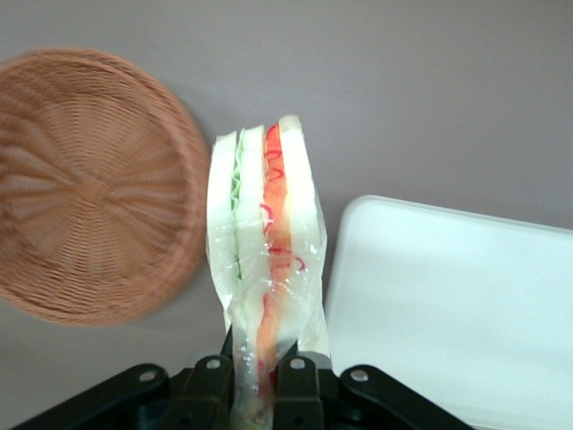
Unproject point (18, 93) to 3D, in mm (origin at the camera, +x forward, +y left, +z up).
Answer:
(402, 287, 130)

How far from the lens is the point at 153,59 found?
0.426 m

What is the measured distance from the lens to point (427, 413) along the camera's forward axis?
0.302ft

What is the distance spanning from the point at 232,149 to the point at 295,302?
0.277 ft

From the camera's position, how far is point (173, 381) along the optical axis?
0.381ft

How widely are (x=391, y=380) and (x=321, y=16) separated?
1.353 ft

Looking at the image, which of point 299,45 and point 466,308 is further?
point 466,308

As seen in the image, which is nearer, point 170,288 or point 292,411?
point 292,411

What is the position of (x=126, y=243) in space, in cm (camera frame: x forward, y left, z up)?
(44.0, 18.8, -3.4)

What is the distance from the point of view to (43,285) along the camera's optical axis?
1.411ft

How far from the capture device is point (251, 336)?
0.137m

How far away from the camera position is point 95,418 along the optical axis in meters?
0.093

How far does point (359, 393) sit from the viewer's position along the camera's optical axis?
0.332 ft

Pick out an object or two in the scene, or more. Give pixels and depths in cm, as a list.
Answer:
- sandwich [265, 239]: 15.5 cm
- tray [464, 306]: 45.0 cm
- empty basket [81, 183]: 43.4 cm

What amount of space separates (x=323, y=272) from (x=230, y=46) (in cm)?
28.5

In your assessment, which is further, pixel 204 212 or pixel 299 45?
pixel 299 45

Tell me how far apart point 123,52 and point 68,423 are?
43.0cm

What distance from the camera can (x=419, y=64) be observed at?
1.379 ft
